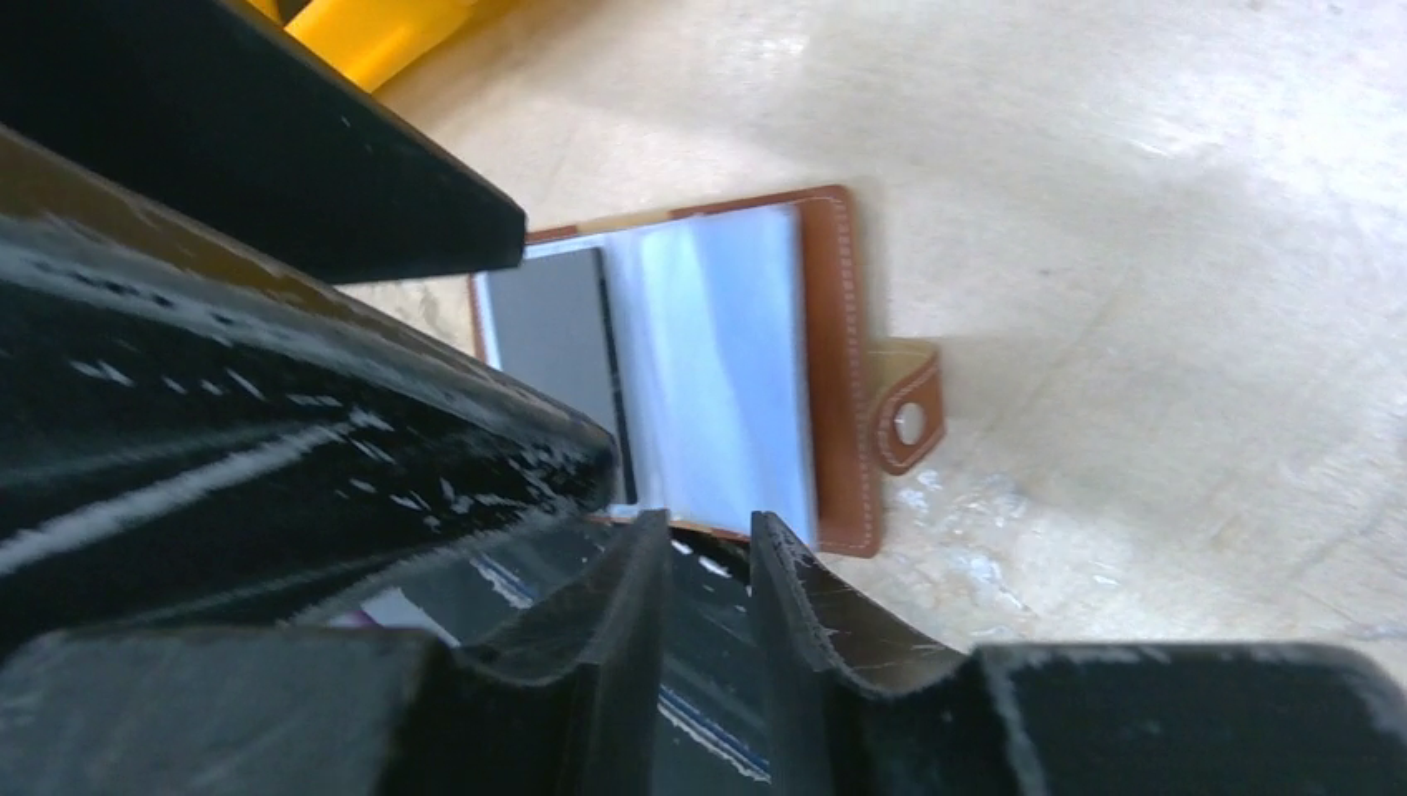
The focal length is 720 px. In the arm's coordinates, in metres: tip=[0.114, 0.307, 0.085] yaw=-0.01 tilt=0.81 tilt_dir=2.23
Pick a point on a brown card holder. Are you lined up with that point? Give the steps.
Brown card holder: at (871, 377)
Spot straight below the gripper: (840, 460)
Offset right in the image ≈ 0.007 m
Offset up in the image ≈ 0.024 m
Image right, in the arm's axes = (cos(yaw), sin(yaw)) = (cos(-0.01), sin(-0.01)) = (1.000, -0.010)
Image up, in the arm's axes = (-sin(yaw), cos(yaw)) = (0.010, 1.000)
Move = offset right × image right + offset up × image up = 0.007 × (1.000, -0.010) + 0.024 × (0.010, 1.000) = (0.007, 0.024) m
Goal = tip + move = (0.114, 0.307) + (0.007, 0.024) = (0.121, 0.331) m
Length of the move = √(0.007² + 0.024²) = 0.025 m
Lined up (within 0.02 m)? 0.025 ≥ 0.02, so no
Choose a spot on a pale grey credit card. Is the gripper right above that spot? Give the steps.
Pale grey credit card: at (550, 302)
Spot straight below the gripper: (840, 460)
Offset right in the image ≈ -0.103 m
Offset up in the image ≈ 0.041 m
Image right, in the arm's axes = (cos(yaw), sin(yaw)) = (cos(-0.01), sin(-0.01)) = (1.000, -0.010)
Image up, in the arm's axes = (-sin(yaw), cos(yaw)) = (0.010, 1.000)
Move = offset right × image right + offset up × image up = -0.103 × (1.000, -0.010) + 0.041 × (0.010, 1.000) = (-0.103, 0.042) m
Goal = tip + move = (0.114, 0.307) + (-0.103, 0.042) = (0.011, 0.349) m
Length of the move = √((-0.103)² + 0.042²) = 0.111 m
Lined up (within 0.02 m)? 0.111 ≥ 0.02, so no
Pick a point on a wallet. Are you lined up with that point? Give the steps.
Wallet: at (764, 407)
Spot straight below the gripper: (840, 460)
Offset right in the image ≈ -0.021 m
Offset up in the image ≈ 0.014 m
Image right, in the arm's axes = (cos(yaw), sin(yaw)) = (cos(-0.01), sin(-0.01)) = (1.000, -0.010)
Image up, in the arm's axes = (-sin(yaw), cos(yaw)) = (0.010, 1.000)
Move = offset right × image right + offset up × image up = -0.021 × (1.000, -0.010) + 0.014 × (0.010, 1.000) = (-0.021, 0.014) m
Goal = tip + move = (0.114, 0.307) + (-0.021, 0.014) = (0.093, 0.321) m
Length of the move = √((-0.021)² + 0.014²) = 0.025 m
Lined up (within 0.02 m)? 0.025 ≥ 0.02, so no
